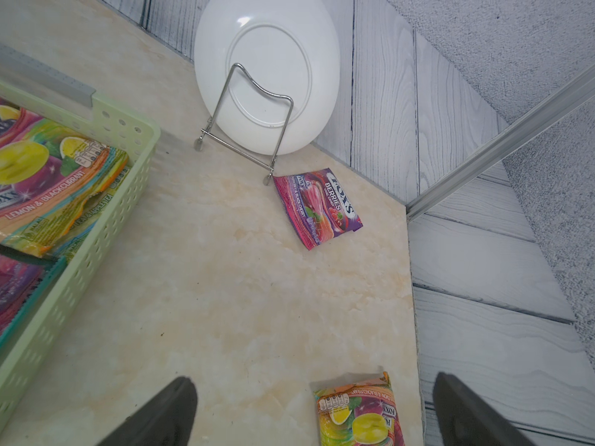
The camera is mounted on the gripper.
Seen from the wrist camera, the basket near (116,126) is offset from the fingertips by 217 millimetres to the left.
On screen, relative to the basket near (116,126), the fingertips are lower.
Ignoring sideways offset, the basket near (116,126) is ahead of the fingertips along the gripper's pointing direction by 225 millimetres.
